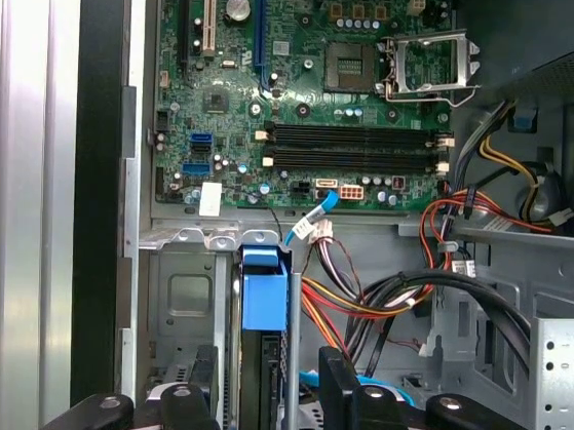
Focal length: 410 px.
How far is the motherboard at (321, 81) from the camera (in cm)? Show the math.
True span ≈ 23.7 cm
Endpoints: (158, 80), (440, 82)
Span in pixels = √((440 - 158)² + (82 - 80)²) = 282 px
Depth = focal length × true span / span in pixels = 410 × 23.7 / 282 = 34.5 cm
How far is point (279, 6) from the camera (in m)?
0.340
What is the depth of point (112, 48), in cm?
17.6
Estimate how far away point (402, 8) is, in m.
0.341
